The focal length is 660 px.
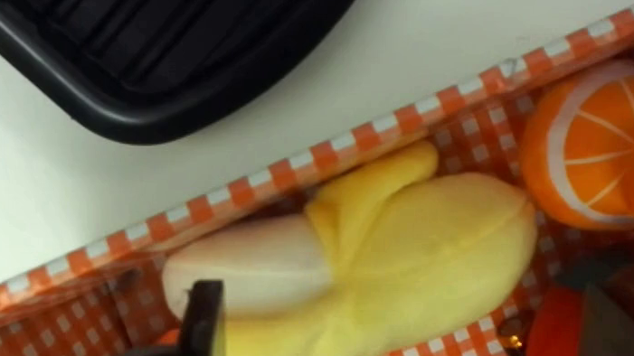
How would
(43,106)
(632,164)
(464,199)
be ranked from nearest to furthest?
(632,164) < (464,199) < (43,106)

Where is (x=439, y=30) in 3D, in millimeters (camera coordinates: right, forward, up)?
(45, 257, 55)

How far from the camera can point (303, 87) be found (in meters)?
0.255

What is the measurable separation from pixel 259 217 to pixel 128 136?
53 mm

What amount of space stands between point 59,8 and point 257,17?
7.3cm

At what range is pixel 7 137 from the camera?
247mm

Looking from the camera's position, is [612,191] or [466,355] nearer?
[612,191]

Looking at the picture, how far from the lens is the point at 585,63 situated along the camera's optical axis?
18.9 centimetres

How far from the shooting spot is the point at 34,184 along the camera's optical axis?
0.820 ft

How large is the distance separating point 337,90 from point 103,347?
129 millimetres

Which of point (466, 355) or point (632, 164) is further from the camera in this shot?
point (466, 355)

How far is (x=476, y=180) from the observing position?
9.09 inches

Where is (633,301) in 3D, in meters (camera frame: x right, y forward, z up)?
(0.067, 0.145, -0.026)

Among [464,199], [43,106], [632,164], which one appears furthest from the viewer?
[43,106]

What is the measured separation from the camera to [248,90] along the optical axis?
22.6cm

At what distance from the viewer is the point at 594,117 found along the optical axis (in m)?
0.214

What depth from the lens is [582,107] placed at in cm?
21.7

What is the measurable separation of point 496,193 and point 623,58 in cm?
6.0

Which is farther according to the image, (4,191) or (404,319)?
(4,191)

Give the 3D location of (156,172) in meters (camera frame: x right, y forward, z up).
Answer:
(-0.062, 0.253, 0.002)

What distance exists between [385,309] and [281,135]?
86mm

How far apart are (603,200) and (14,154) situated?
0.209 metres

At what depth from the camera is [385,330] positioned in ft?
0.669
